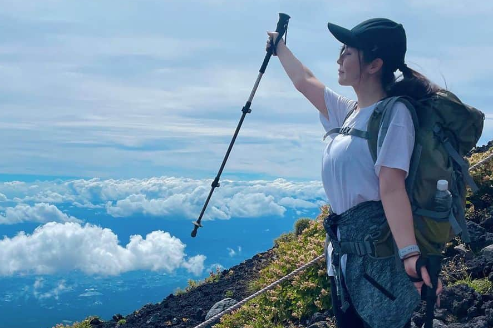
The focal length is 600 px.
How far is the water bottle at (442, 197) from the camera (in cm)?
311.7
